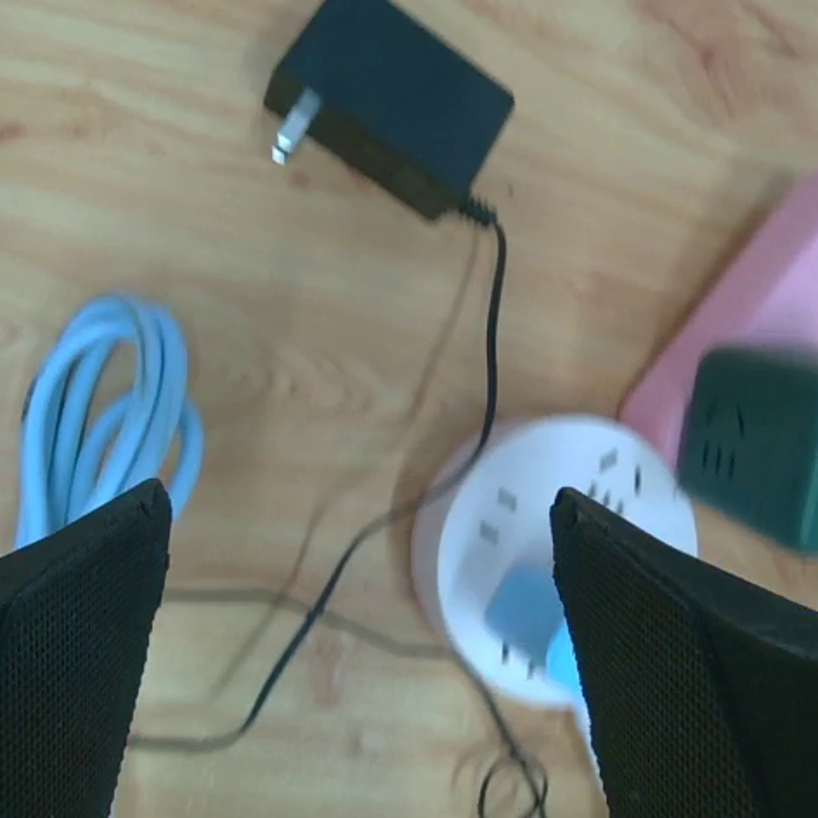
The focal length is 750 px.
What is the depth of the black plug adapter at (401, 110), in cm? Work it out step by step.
Physical size ~ 7.2 cm
Endpoints: (285, 58), (489, 149)
Size in pixels = sqrt((489 - 285)**2 + (149 - 58)**2) = 223 px
Depth = focal length * physical size / size in pixels = 750 * 7.2 / 223 = 24.2 cm
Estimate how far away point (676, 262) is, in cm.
29.9
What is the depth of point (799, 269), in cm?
26.2
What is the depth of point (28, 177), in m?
0.243
